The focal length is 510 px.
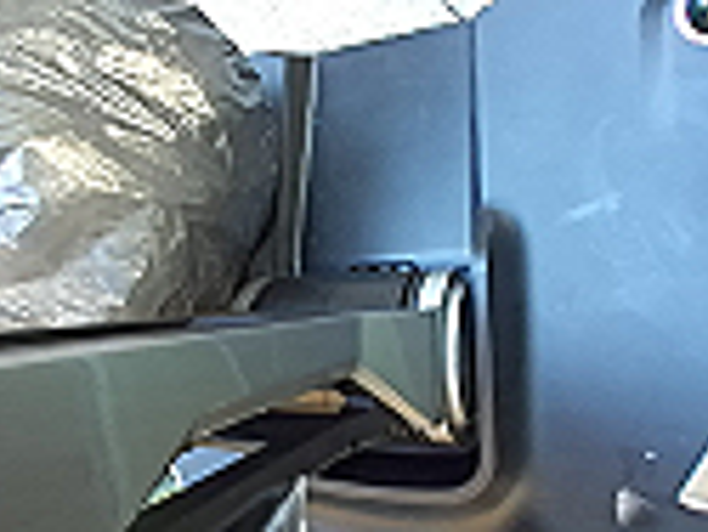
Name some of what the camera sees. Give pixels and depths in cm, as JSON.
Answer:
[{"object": "bag", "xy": [99, 172], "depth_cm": 29.8}]

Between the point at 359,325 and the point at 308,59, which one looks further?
the point at 308,59

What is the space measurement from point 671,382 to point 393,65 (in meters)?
0.370

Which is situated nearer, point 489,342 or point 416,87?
point 489,342

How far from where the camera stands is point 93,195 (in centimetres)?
29.6

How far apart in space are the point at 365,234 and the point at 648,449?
0.968ft

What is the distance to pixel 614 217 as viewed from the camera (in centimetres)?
36.6

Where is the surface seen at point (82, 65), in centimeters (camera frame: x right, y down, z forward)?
(-15.4, -11.5, 30.2)

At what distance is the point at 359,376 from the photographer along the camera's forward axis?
0.260 meters

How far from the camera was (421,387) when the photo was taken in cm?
30.1

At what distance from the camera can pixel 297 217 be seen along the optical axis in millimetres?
524

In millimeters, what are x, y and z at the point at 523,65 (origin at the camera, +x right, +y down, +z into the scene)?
(139, -165, 410)

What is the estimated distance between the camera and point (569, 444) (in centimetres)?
35.4

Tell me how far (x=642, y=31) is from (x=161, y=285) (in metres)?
0.385

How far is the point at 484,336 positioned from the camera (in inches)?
14.04

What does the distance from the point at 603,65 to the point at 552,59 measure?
0.039 m

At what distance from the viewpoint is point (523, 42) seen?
0.412 meters

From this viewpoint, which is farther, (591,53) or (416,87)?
(416,87)
